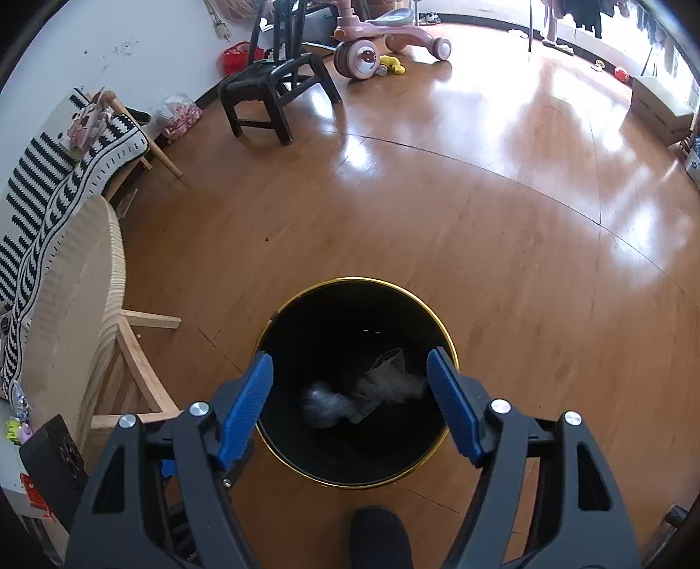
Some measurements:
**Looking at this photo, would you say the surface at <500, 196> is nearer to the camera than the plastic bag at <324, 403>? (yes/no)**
No

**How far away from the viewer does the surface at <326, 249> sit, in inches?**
26.2 inches

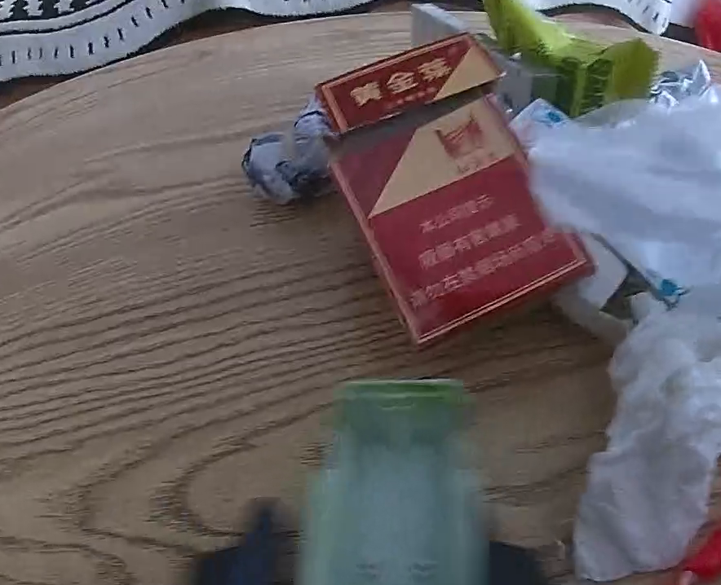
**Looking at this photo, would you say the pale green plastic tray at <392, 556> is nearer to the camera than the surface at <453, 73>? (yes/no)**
Yes

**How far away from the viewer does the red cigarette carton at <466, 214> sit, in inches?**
5.5 inches

